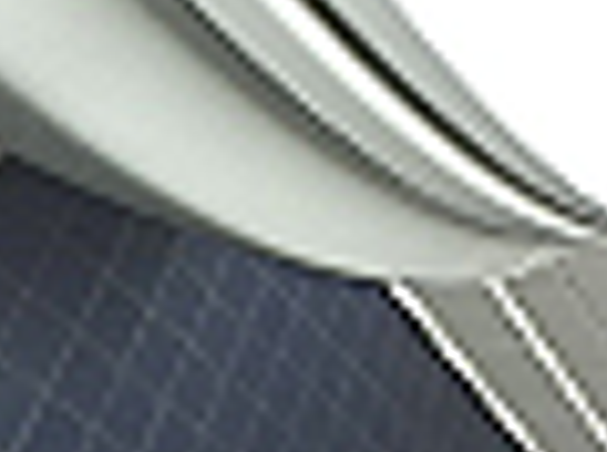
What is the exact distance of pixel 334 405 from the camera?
0.912 m

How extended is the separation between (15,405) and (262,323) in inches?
10.71

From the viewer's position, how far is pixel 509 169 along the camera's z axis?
0.215 meters

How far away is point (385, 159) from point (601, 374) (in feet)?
2.772

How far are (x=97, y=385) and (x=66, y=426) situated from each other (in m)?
0.041

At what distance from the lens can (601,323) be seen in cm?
90.5

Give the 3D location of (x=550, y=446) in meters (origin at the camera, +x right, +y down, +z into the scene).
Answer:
(0.311, 0.281, 1.181)

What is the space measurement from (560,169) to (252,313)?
0.644 metres

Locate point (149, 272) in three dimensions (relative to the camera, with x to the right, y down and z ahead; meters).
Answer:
(-0.127, 0.038, 0.750)

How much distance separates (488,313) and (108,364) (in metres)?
0.448

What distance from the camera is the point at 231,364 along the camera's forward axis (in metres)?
0.807

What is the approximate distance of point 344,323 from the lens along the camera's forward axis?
0.943 m

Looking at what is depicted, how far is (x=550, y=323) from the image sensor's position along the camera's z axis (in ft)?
3.071

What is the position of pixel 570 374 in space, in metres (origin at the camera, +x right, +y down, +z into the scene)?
(0.287, 0.162, 1.012)

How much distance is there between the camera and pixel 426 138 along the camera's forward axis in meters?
0.197

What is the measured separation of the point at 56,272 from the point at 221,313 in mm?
176

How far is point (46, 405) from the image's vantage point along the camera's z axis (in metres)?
0.653

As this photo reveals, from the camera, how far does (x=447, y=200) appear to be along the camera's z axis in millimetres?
226
